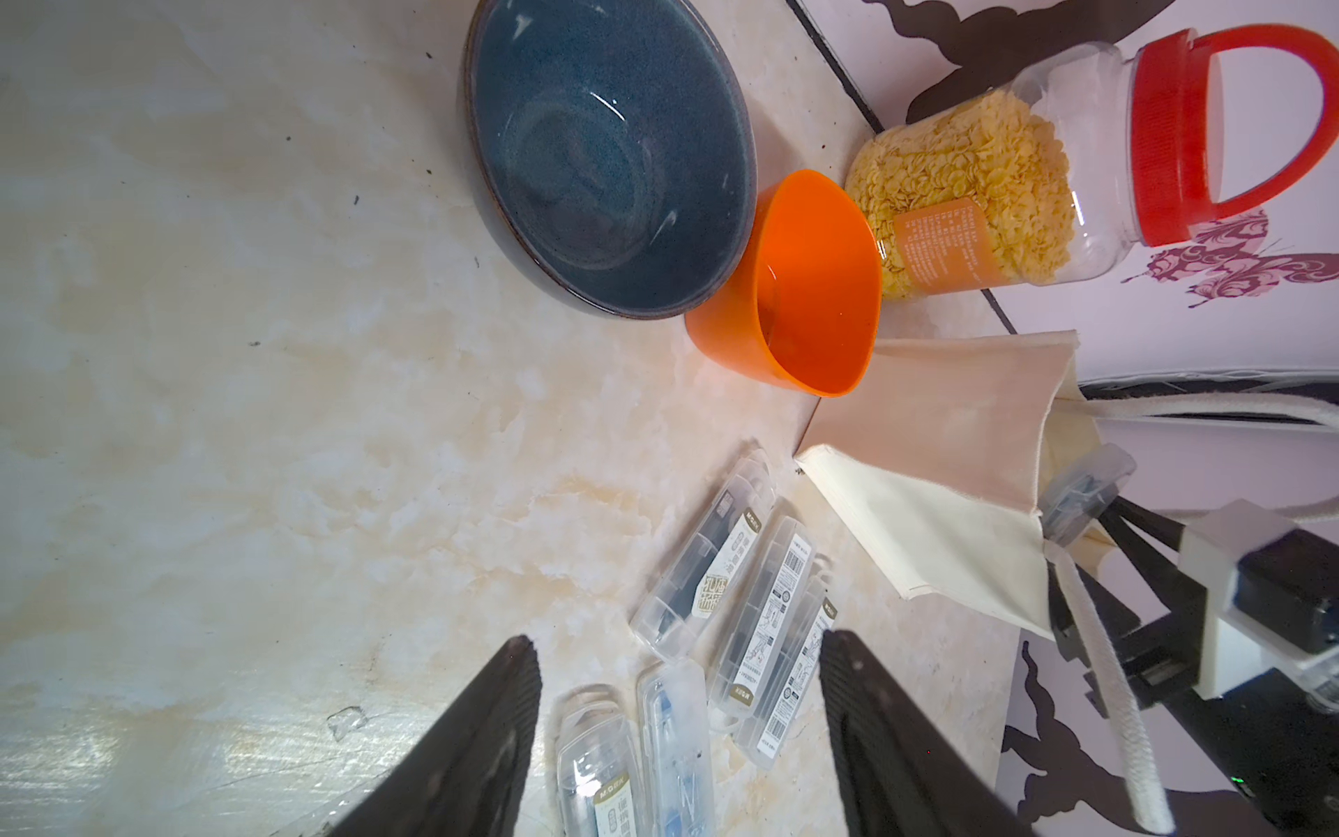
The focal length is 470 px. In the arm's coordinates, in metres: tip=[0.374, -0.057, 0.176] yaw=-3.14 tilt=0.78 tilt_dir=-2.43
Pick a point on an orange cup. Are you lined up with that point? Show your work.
Orange cup: pixel (788, 323)
Where the gripper would land if it went straight down: (471, 518)
Offset right in the picture ≈ 0.209 m
Offset up in the picture ≈ 0.105 m
Picture right, in the arm's axes = (cos(yaw), sin(yaw)) = (cos(-3.14), sin(-3.14)) = (-1.000, -0.002)
Picture up, in the arm's axes = (-sin(yaw), cos(yaw)) = (0.002, -1.000)
Move = offset right * picture right + offset up * picture up = 0.209 * (-1.000, -0.002) + 0.105 * (0.002, -1.000) = (-0.209, -0.105) m
Target = tip + move = (0.374, -0.057) + (-0.209, -0.105) = (0.165, -0.162) m
Length of the move = sqrt((-0.209)^2 + (-0.105)^2) = 0.234 m
Lined up (within 0.02 m)? 0.234 >= 0.02, so no
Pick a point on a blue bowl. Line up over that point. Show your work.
Blue bowl: pixel (602, 100)
Where the gripper would land if it went straight down: (471, 518)
Offset right in the picture ≈ 0.057 m
Offset up in the picture ≈ 0.196 m
Picture right, in the arm's axes = (cos(yaw), sin(yaw)) = (cos(-3.14), sin(-3.14)) = (-1.000, -0.002)
Picture up, in the arm's axes = (-sin(yaw), cos(yaw)) = (0.002, -1.000)
Move = offset right * picture right + offset up * picture up = 0.057 * (-1.000, -0.002) + 0.196 * (0.002, -1.000) = (-0.057, -0.196) m
Target = tip + move = (0.374, -0.057) + (-0.057, -0.196) = (0.317, -0.253) m
Length of the move = sqrt((-0.057)^2 + (-0.196)^2) = 0.204 m
Lined up before moving (within 0.02 m)? 0.204 >= 0.02, so no
